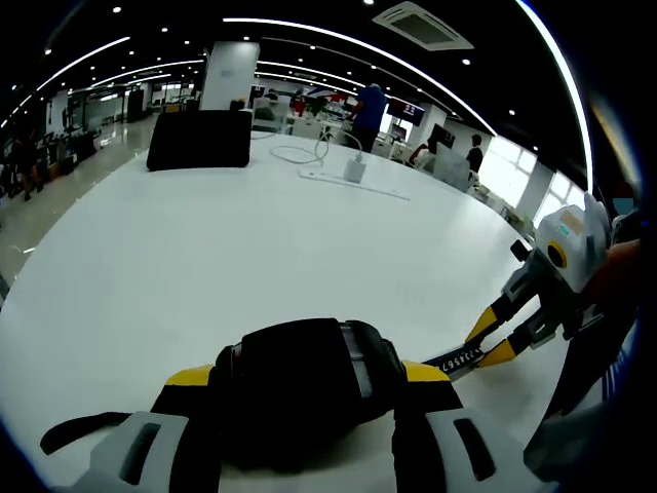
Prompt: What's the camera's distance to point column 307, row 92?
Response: Maybe 500.5 centimeters.

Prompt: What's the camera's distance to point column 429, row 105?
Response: Maybe 470.6 centimeters.

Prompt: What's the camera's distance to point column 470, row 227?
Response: Maybe 55.2 centimeters.

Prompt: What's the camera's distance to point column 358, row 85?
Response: Maybe 489.2 centimeters.

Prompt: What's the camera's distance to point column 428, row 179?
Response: Maybe 99.8 centimeters.

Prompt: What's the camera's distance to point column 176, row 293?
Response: Maybe 15.9 centimeters.

